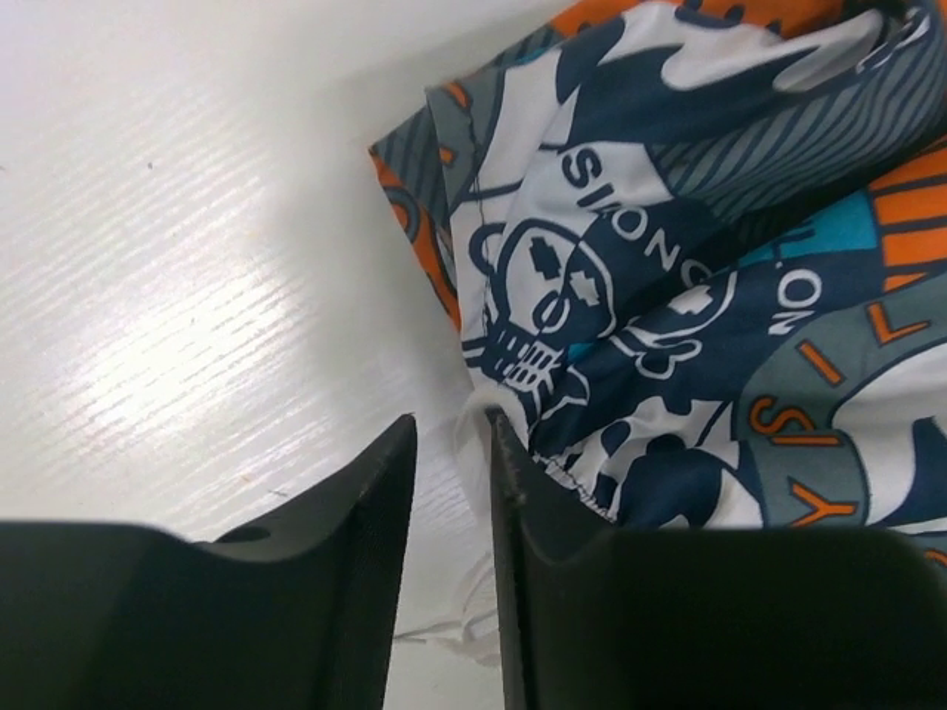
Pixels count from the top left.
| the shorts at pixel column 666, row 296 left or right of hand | right |
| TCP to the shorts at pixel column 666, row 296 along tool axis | 2.2 inches |
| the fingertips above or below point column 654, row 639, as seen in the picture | above |
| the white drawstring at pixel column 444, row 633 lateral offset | 0.2 inches left |
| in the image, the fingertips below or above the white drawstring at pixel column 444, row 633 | above |
